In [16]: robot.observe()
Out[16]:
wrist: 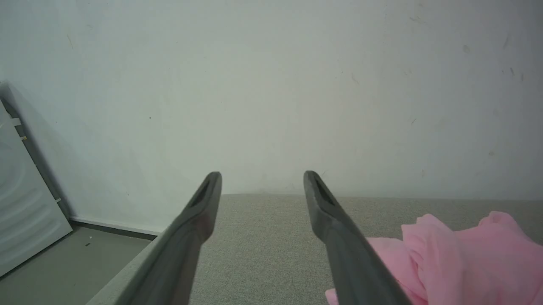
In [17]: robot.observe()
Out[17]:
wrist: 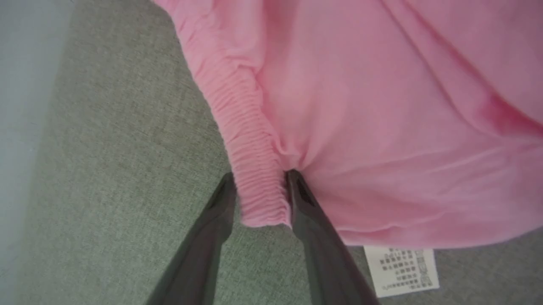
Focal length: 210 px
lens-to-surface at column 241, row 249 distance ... 0.101 m.
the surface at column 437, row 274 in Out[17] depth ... 0.082 m.
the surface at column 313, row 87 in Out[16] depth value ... 0.466 m.
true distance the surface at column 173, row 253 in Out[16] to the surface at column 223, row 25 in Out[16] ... 0.519 m.
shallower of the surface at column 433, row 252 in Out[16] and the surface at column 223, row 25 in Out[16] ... The surface at column 433, row 252 in Out[16].
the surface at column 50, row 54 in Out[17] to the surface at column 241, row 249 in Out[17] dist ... 0.179 m.
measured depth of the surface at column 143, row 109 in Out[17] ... 0.113 m.
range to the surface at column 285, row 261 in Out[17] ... 0.096 m.
